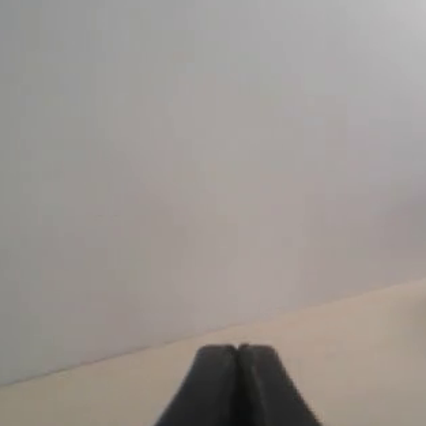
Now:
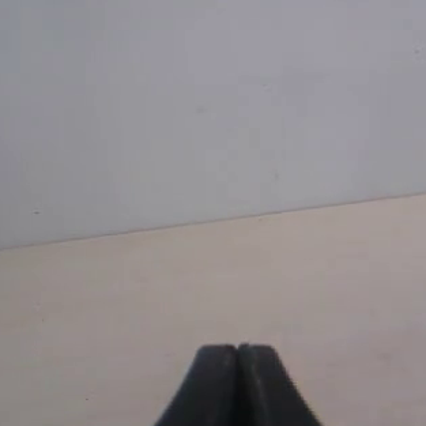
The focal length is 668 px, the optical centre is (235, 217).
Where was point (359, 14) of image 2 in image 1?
[90, 185]
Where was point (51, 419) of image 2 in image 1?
out of view
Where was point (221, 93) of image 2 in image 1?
out of view
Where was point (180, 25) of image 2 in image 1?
out of view
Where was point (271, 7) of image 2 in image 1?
[0, 182]
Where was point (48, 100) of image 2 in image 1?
out of view
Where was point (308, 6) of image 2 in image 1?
[38, 179]
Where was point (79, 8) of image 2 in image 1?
out of view
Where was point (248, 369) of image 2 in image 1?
on the gripper
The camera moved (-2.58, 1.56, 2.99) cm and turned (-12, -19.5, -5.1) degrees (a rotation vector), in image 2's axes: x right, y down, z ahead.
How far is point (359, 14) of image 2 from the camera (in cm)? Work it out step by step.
Same point in image 1: (90, 185)
Lens distortion: small
Corrected for the turn = (90, 185) rotated by (12, 19.5, 5.1) degrees = (330, 39)
Parallax in x = 330 - 359 = -29 px
Pixels from centre = 330 - 235 = 95 px
Depth = (focal length * move right - pixels from centre * move ahead) / parallax = (668 * (-2.58) - 95 * 2.99) / (-29) = (-1723.44 - 284.05) / (-29) = -2007.49 / (-29) = 69.2 cm
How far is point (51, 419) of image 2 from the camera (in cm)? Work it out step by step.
Same point in image 1: out of view, so can't triangulate
Depth by eye: about 43.8 cm
